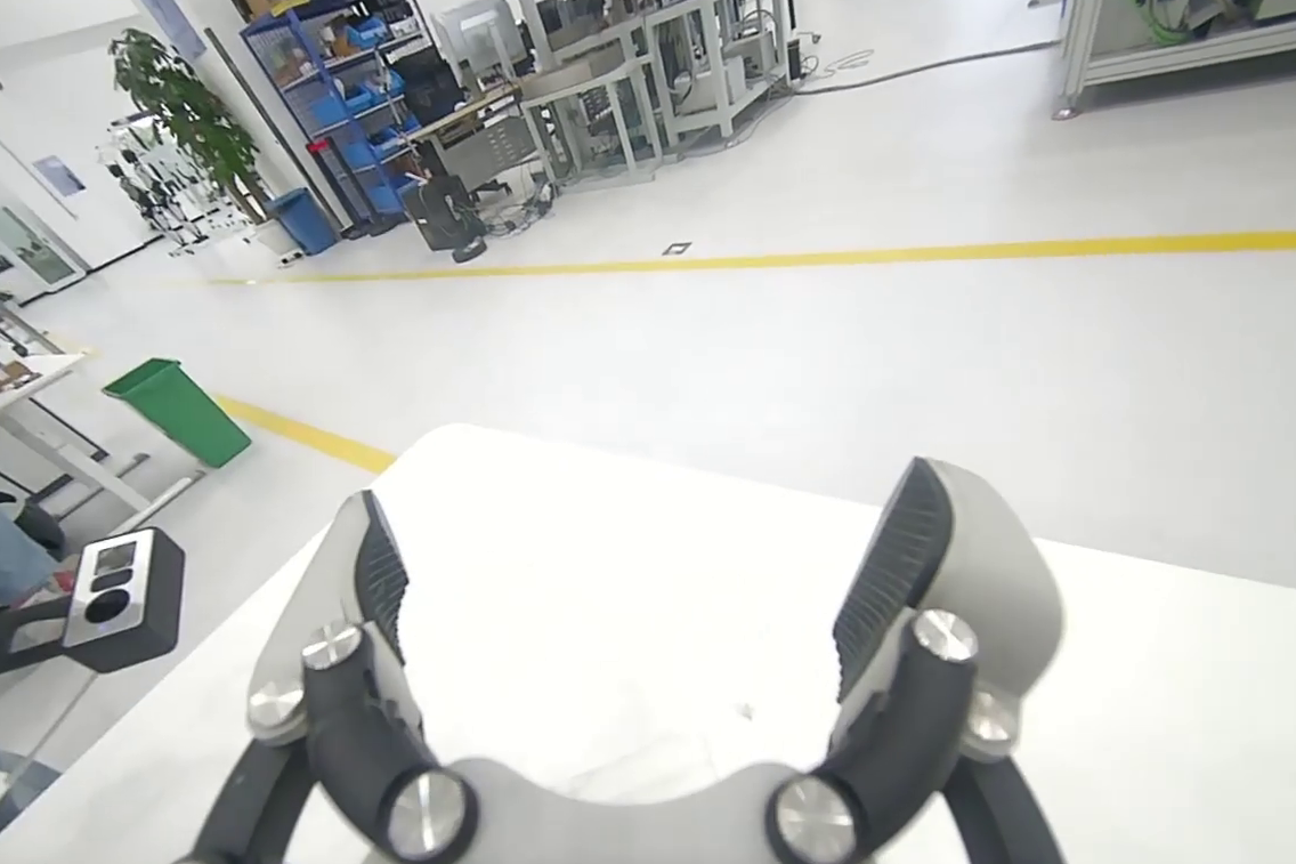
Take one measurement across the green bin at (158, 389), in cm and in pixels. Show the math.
Physical span ≈ 23.9 cm
Edge pixels: (164, 432), (197, 386)
Apparent span = sqrt((197 - 164)^2 + (432 - 386)^2) = 57 px
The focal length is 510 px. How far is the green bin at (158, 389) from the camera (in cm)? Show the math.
Distance from the camera = focal length * physical span / apparent span = 510 * 23.9 / 57 = 213.8 cm
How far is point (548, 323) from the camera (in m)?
2.386
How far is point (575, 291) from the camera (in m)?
2.552
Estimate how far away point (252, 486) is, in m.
2.138
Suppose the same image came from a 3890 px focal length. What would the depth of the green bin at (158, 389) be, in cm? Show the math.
Distance from the camera = focal length * physical span / apparent span = 3890 * 23.9 / 57 = 1631.1 cm
